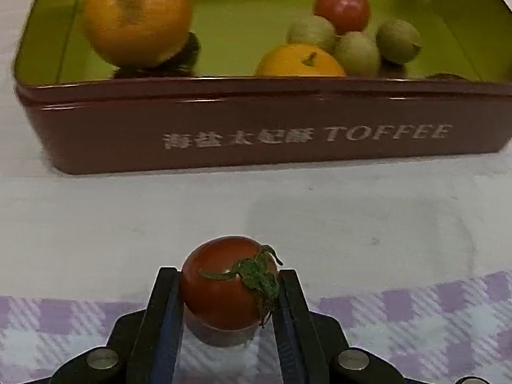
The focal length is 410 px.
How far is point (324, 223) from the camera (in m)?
0.16
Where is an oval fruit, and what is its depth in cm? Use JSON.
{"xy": [295, 59], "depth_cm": 15.7}
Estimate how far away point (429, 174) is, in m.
0.17
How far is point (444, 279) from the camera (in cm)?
14.7
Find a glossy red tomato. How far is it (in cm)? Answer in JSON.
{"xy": [340, 5], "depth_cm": 19.3}
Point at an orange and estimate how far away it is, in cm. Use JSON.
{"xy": [135, 8], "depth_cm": 12.9}
